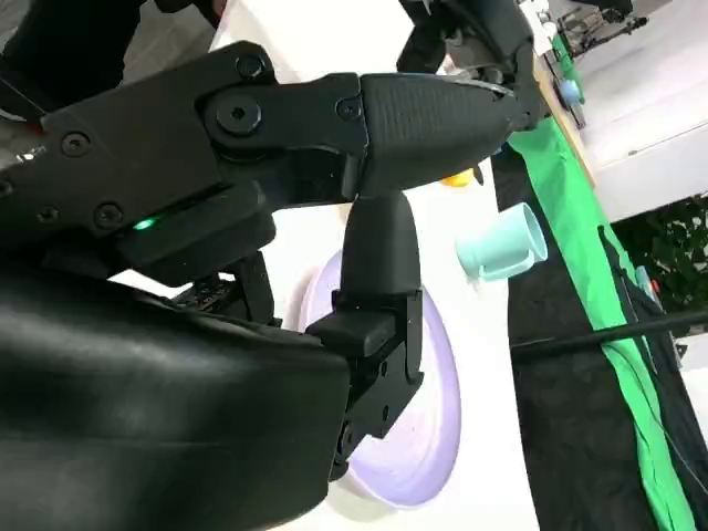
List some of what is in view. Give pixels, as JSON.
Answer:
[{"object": "small green light", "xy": [143, 225]}, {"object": "plate", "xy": [436, 420]}]

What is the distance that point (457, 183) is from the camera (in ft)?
1.84
